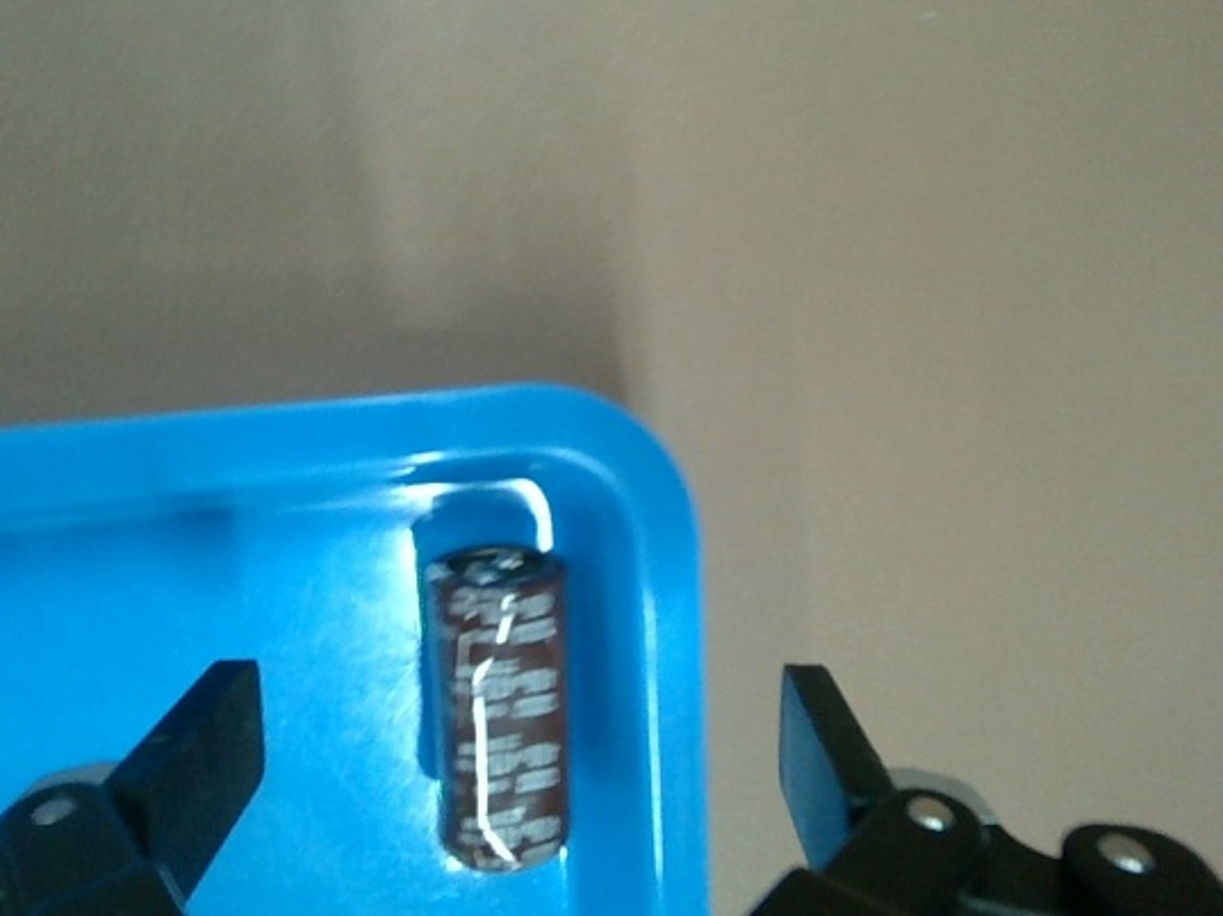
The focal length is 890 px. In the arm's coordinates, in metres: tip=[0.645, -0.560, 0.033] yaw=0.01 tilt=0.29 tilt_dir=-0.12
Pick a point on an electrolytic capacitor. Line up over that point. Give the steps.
Electrolytic capacitor: pixel (504, 702)
Going straight down, the gripper lands at: (510, 690)
Error right in the picture ≈ -0.001 m
Error up in the picture ≈ -0.003 m
Picture right, in the arm's axes = (cos(yaw), sin(yaw)) = (cos(0.01), sin(0.01)) = (1.000, 0.010)
Picture up, in the arm's axes = (-sin(yaw), cos(yaw)) = (-0.010, 1.000)
Move = error right × picture right + error up × picture up = -0.001 × (1.000, 0.010) + (-0.003) × (-0.010, 1.000) = (-0.001, -0.003) m
Goal = tip + move = (0.645, -0.560) + (-0.001, -0.003) = (0.644, -0.563) m
Distance to move = √((-0.001)² + (-0.003)²) = 0.003 m
Lined up already (within 0.02 m)? 0.003 < 0.02, so yes
